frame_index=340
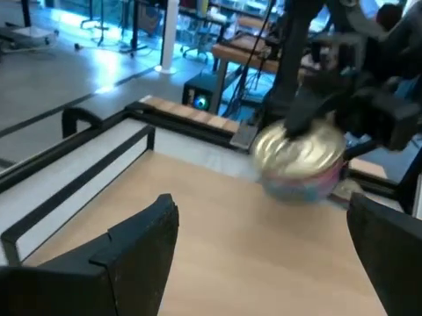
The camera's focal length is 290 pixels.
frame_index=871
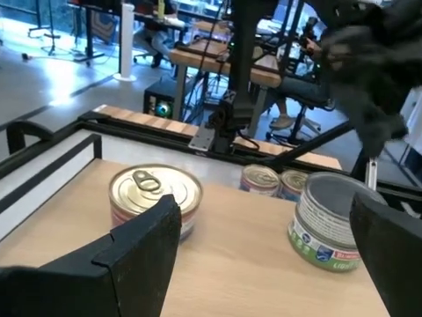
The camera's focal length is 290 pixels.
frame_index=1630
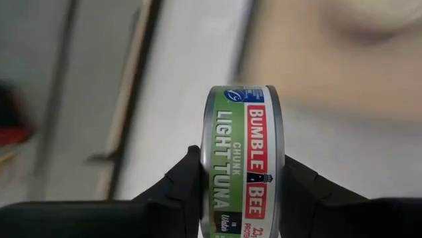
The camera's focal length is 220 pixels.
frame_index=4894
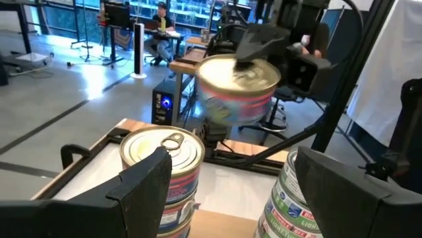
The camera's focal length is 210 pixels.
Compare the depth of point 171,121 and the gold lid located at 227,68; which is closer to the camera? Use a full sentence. From the camera's viewpoint, the closer of point 171,121 and the gold lid located at 227,68 is the gold lid located at 227,68.
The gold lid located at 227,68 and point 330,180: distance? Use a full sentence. Taking depth into account, the gold lid located at 227,68 and point 330,180 are 0.6 ft apart.
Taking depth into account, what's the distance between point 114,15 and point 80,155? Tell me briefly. The straight-line distance between point 114,15 and point 80,155 is 13.3 ft.
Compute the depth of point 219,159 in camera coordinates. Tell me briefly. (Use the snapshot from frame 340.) Point 219,159 appears at a camera distance of 2.2 ft.
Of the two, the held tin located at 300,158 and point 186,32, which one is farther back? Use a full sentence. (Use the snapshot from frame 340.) Comparing how far the held tin located at 300,158 and point 186,32 are from the camera, the farther is point 186,32.
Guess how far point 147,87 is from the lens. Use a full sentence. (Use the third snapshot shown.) The distance between the camera and point 147,87 comes out to 1.4 ft.
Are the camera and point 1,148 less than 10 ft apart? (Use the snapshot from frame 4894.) Yes.
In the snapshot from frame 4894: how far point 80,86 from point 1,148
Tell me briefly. Going straight from point 80,86 to point 1,148 covers 5.5 ft.
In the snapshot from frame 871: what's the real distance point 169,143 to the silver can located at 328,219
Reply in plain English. Straight-line distance, point 169,143 to the silver can located at 328,219: 1.8 ft.
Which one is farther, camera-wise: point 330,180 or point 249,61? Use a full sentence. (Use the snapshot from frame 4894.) Comparing point 249,61 and point 330,180, the more distant object is point 249,61.
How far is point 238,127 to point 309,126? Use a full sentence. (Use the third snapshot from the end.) Measured point to point, point 238,127 and point 309,126 are 9.8 ft apart.
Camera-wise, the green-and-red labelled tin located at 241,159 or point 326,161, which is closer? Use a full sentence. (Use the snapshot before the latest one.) Between the green-and-red labelled tin located at 241,159 and point 326,161, the one that comes first in depth is the green-and-red labelled tin located at 241,159.
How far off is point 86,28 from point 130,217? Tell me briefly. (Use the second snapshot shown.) Straight-line distance, point 130,217 to point 86,28: 17.0 ft.
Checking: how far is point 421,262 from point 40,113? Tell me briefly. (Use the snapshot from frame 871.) Going straight from point 421,262 to point 40,113 covers 10.5 ft.
